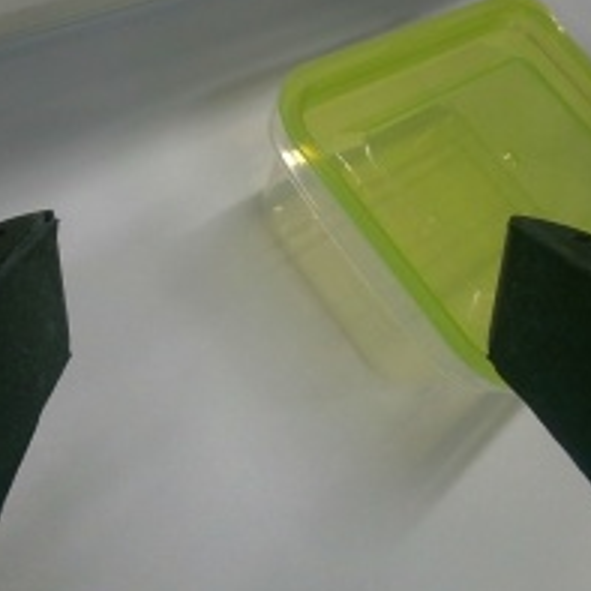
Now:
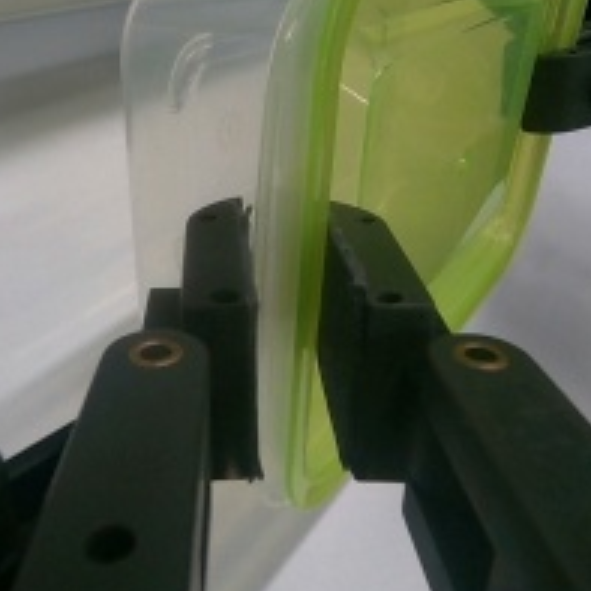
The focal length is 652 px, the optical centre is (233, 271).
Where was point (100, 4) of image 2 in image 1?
out of view
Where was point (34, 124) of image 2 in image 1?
[274, 66]
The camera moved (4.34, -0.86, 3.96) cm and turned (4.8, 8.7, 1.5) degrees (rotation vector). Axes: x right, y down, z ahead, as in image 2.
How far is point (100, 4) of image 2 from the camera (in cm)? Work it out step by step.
Match in image 1: out of view, so can't triangulate
Depth: about 27.0 cm
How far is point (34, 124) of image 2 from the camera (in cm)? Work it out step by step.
Match in image 1: (274, 66)
Lens distortion: small
Corrected for the turn = (274, 66) rotated by (-4.8, -8.7, -1.5) degrees = (170, 125)
Parallax in x = 170 - 34 = 136 px
Pixels from centre = 170 - 233 = -63 px
Depth = (focal length * move right - pixels from centre * move ahead) / parallax = (652 * 4.34 - (-63) * 3.96) / 136 = (2829.68 - (-249.48)) / 136 = 3079.16 / 136 = 22.6 cm
